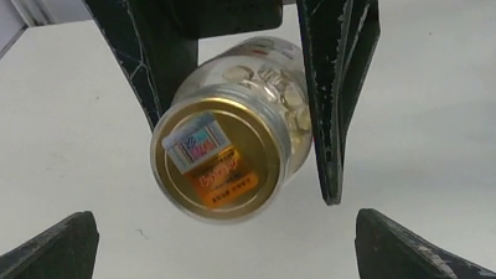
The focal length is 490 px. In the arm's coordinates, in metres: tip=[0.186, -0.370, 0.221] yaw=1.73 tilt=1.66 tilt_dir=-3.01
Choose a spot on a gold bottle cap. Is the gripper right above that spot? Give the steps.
Gold bottle cap: at (217, 153)
Where the gripper would land: (224, 220)
Gap right in the image: about 0.006 m
Gap up in the image: about 0.005 m
Image right, in the arm's axes = (cos(yaw), sin(yaw)) = (cos(1.73), sin(1.73)) = (-0.159, 0.987)
Image up, in the arm's axes = (-sin(yaw), cos(yaw)) = (-0.987, -0.159)
Move = gap right * image right + gap up * image up = 0.006 * (-0.159, 0.987) + 0.005 * (-0.987, -0.159) = (-0.006, 0.005) m
Target = tip + move = (0.186, -0.370) + (-0.006, 0.005) = (0.180, -0.365) m
Distance to move = sqrt((-0.006)^2 + 0.005^2) = 0.008 m
Lined up (within 0.02 m)? 0.008 < 0.02, so yes
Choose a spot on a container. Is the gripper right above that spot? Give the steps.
Container: at (233, 134)
Where the gripper would land: (224, 220)
Gap right in the image: about 0.012 m
Gap up in the image: about 0.006 m
Image right, in the arm's axes = (cos(yaw), sin(yaw)) = (cos(1.73), sin(1.73)) = (-0.159, 0.987)
Image up, in the arm's axes = (-sin(yaw), cos(yaw)) = (-0.987, -0.159)
Move = gap right * image right + gap up * image up = 0.012 * (-0.159, 0.987) + 0.006 * (-0.987, -0.159) = (-0.008, 0.011) m
Target = tip + move = (0.186, -0.370) + (-0.008, 0.011) = (0.178, -0.359) m
Distance to move = sqrt((-0.008)^2 + 0.011^2) = 0.014 m
Lined up (within 0.02 m)? 0.014 < 0.02, so yes
